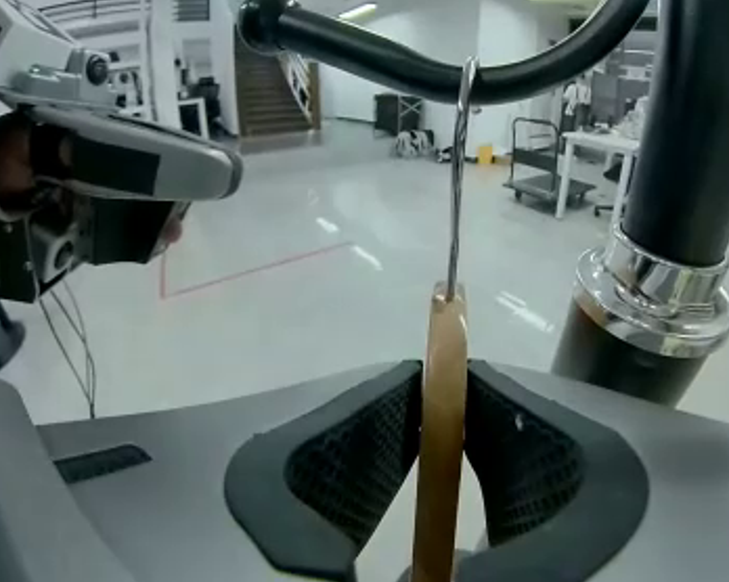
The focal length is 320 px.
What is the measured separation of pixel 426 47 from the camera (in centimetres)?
366.9

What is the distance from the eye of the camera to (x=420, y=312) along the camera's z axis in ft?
5.283

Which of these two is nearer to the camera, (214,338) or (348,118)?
(214,338)

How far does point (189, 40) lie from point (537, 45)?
7.352 m

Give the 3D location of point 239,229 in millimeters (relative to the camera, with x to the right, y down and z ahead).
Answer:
(-1034, -469, 2572)

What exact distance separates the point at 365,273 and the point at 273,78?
5.278m

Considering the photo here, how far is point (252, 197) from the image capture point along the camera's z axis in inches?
126.17

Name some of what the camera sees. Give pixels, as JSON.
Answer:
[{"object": "coat rack", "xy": [690, 99]}]

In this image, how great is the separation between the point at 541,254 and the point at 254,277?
6.115 ft

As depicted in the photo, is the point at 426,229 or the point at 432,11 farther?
the point at 432,11

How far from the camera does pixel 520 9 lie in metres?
2.876

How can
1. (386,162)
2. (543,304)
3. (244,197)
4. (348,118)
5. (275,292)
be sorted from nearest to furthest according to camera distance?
1. (543,304)
2. (275,292)
3. (244,197)
4. (386,162)
5. (348,118)

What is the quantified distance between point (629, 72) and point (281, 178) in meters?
5.678

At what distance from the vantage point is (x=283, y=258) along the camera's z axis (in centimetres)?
215.2

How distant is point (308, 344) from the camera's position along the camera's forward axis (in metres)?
1.501

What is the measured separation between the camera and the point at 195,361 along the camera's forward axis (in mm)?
1443

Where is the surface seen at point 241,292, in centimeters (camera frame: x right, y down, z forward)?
(-70.7, 2.3, 186.4)

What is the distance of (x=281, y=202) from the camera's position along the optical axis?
9.976 ft
